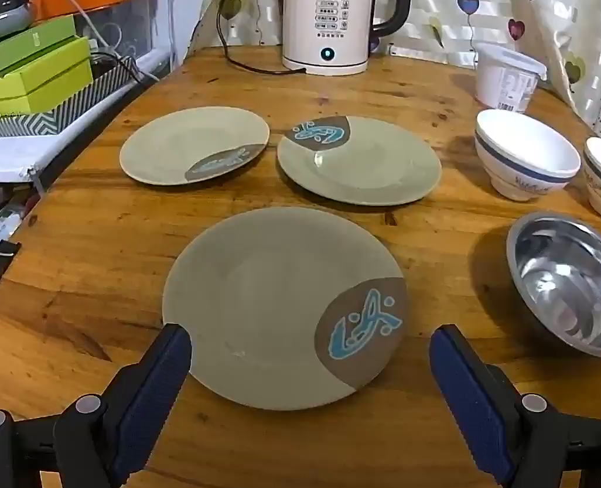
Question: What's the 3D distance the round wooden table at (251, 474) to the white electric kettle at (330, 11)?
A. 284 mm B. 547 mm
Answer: B

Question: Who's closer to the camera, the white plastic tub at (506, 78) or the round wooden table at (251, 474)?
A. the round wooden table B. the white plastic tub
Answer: A

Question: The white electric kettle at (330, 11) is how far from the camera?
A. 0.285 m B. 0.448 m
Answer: B

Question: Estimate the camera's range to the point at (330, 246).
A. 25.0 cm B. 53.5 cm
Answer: A

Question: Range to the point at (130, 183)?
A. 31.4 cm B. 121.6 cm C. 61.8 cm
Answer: A

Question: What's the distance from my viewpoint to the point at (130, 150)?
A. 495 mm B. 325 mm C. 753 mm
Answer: B

